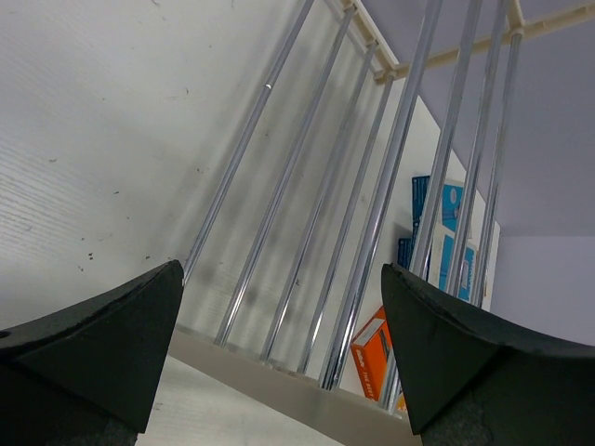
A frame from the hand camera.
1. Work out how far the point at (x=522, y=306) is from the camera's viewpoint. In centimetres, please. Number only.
94.3
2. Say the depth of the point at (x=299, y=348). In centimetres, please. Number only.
42.3
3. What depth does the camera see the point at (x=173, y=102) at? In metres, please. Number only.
0.313
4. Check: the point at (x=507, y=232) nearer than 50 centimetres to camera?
no
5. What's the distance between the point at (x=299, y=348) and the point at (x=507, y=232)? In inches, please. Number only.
33.7
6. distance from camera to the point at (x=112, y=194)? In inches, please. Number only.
10.9
